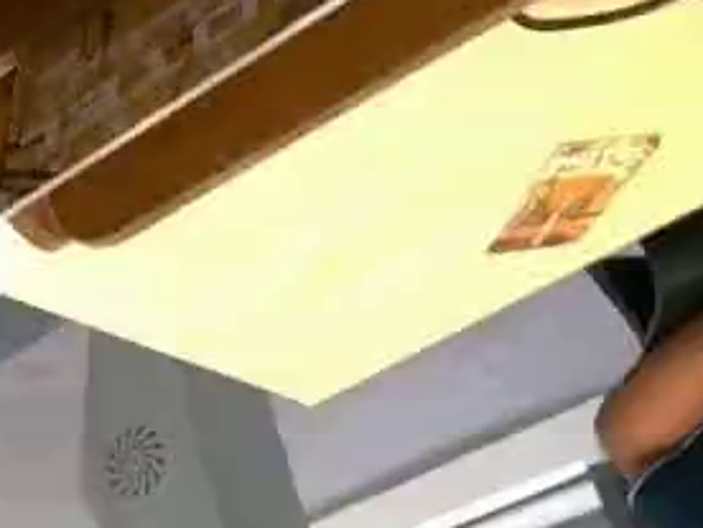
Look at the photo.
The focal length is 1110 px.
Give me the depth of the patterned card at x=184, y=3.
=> The camera is 5.7 inches from the patterned card at x=184, y=3.
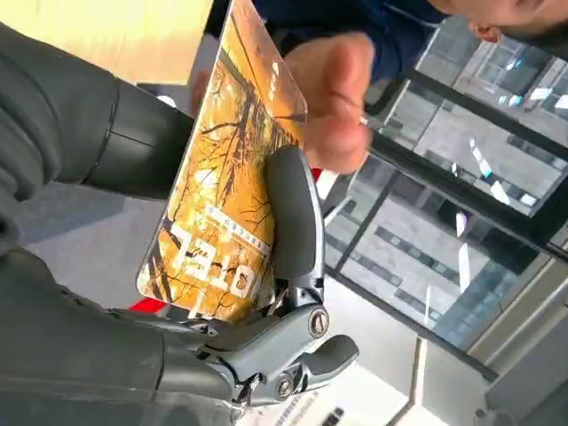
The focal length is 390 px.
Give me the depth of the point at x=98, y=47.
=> The camera is 19.2 inches from the point at x=98, y=47.
